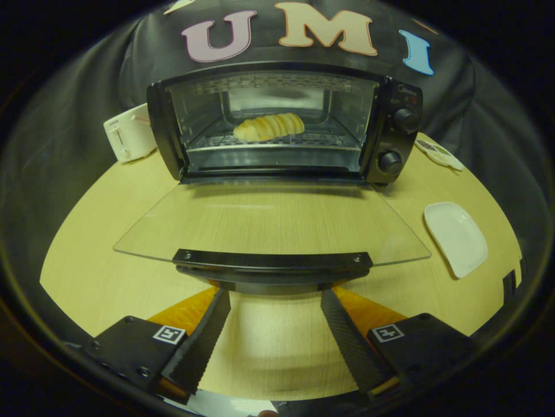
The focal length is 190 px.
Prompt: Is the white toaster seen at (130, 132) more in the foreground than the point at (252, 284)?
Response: no

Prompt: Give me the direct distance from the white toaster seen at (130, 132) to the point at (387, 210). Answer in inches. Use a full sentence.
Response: In the real scene, the white toaster seen at (130, 132) and the point at (387, 210) are separated by 22.0 inches, point to point.

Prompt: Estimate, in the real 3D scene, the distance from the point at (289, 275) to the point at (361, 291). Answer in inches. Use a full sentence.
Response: The distance separating the point at (289, 275) and the point at (361, 291) is roughly 4.0 inches.

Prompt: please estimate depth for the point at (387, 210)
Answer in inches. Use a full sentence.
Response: From the lens, the point at (387, 210) is about 9.6 inches away.

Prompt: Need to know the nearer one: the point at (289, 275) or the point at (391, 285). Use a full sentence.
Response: The nearer to the camera, of the point at (289, 275) and the point at (391, 285), is the point at (289, 275).

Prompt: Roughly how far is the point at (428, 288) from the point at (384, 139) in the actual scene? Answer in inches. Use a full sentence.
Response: Measured in 3D, the distance from the point at (428, 288) to the point at (384, 139) is 8.7 inches.

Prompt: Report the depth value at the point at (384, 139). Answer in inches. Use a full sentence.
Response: The camera is separated from the point at (384, 139) by 7.9 inches.

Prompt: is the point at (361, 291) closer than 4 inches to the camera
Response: no

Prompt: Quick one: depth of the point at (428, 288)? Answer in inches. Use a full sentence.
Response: The distance between the lens and the point at (428, 288) is 5.9 inches.

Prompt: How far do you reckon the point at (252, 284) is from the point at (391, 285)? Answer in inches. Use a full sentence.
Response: The actual distance between the point at (252, 284) and the point at (391, 285) is close to 6.0 inches.

